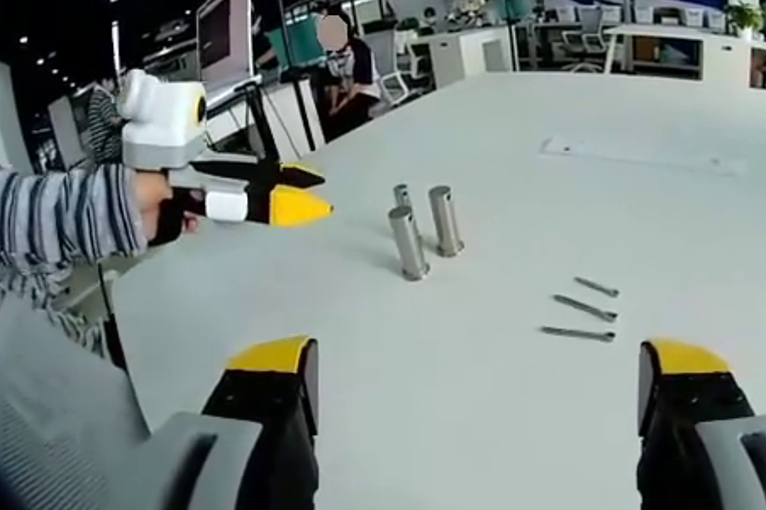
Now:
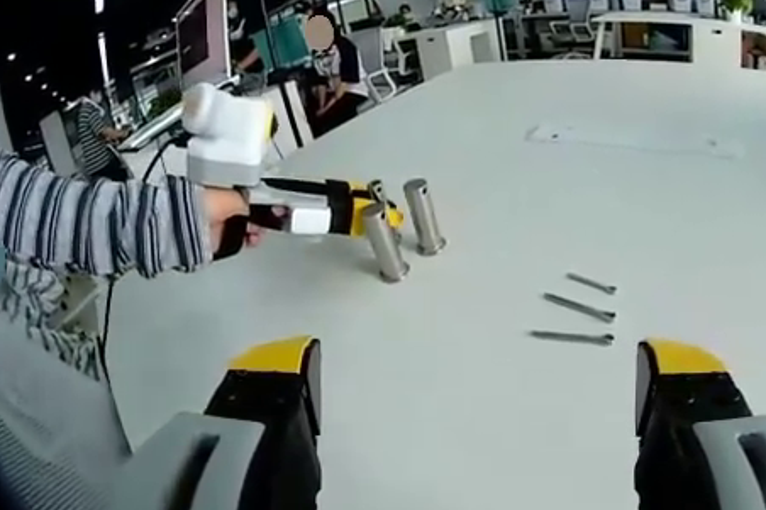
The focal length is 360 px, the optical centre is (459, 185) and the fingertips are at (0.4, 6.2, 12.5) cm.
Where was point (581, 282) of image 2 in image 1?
[587, 285]
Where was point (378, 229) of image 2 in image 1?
[405, 230]
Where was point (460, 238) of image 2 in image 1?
[477, 241]
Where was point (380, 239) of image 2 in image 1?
[405, 240]
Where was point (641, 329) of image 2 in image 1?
[642, 333]
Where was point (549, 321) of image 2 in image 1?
[557, 318]
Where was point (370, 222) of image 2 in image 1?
[397, 224]
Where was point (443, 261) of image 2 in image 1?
[461, 263]
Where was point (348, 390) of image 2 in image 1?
[358, 385]
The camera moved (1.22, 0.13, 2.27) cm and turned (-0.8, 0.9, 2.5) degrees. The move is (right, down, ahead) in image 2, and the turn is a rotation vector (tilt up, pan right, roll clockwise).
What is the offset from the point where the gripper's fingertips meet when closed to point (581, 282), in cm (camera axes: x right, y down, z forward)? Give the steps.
In image 1: (587, 285)
Lens distortion: small
Without the rotation = (587, 285) rotated by (0.8, -0.9, -2.5) degrees = (584, 274)
Parallax in y = 274 - 282 = -8 px, too small to triangulate
Depth by eye ≈ 24.5 cm
Right of the camera ≈ 8.9 cm
Down from the camera ≈ 7.0 cm
Offset = (right, down, depth) - fingertips = (8.9, 7.0, 24.5) - (0.4, 6.2, 12.5) = (8.5, 0.8, 12.0) cm
Between the fingers? no
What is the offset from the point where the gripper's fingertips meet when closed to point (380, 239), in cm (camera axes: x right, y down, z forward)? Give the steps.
In image 1: (405, 240)
Lens distortion: small
Without the rotation = (405, 240) rotated by (0.8, -0.9, -2.5) degrees = (402, 237)
Parallax in x = 402 - 380 = 22 px
Pixels from centre = 402 - 459 = -57 px
Depth = (focal length · move right - pixels from centre · move ahead) / parallax = (360 · 1.22 - (-57) · 2.27) / 22 = (439.2 - (-129.39)) / 22 = 568.59 / 22 = 25.8 cm
Right of the camera ≈ -5.8 cm
Down from the camera ≈ 4.0 cm
Offset = (right, down, depth) - fingertips = (-5.8, 4.0, 25.8) - (0.4, 6.2, 12.5) = (-6.2, -2.2, 13.3) cm
Between the fingers? no
